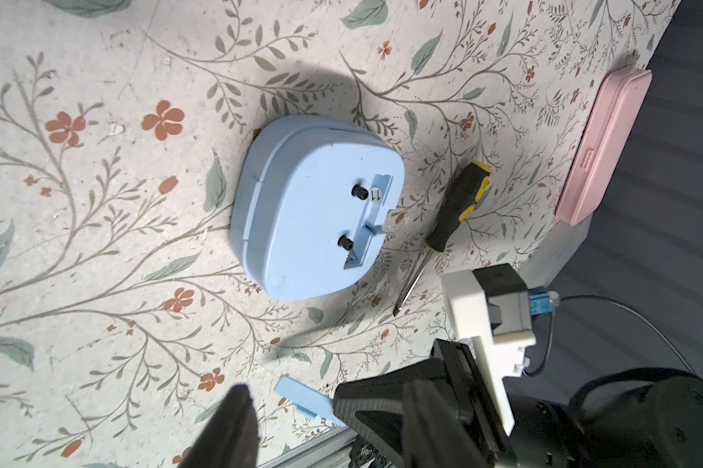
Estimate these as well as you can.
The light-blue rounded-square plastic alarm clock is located 10.3 cm from the end effector's fingertips.
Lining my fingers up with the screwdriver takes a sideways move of 11.9 cm right.
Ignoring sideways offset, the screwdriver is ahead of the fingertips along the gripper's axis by 22.6 cm.
